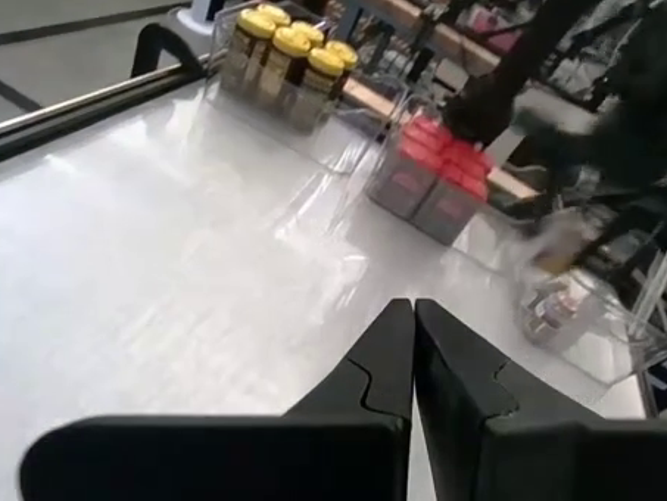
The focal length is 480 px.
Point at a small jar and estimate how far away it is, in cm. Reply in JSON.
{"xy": [253, 31], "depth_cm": 60.7}
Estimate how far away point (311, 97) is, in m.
0.65
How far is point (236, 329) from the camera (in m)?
0.40
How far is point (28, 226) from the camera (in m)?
0.38
